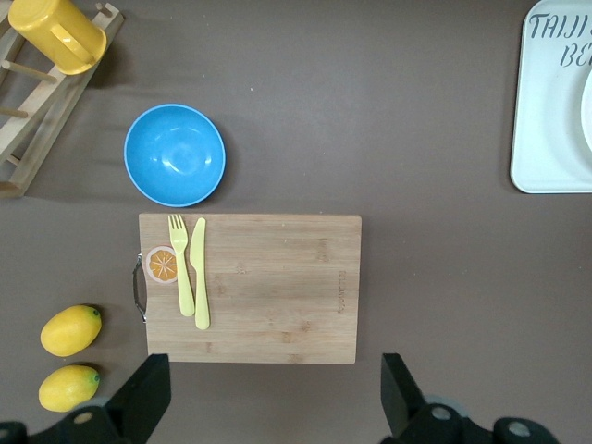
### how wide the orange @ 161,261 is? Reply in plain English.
The orange @ 161,261 is roughly 1.8 inches across.

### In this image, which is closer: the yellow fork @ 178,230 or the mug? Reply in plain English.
Weighing the yellow fork @ 178,230 against the mug for camera distance, the nearer is the mug.

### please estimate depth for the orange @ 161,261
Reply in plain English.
The orange @ 161,261 sits 21.0 inches from the camera.

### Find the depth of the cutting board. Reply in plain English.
The distance from the camera to the cutting board is 21.3 inches.

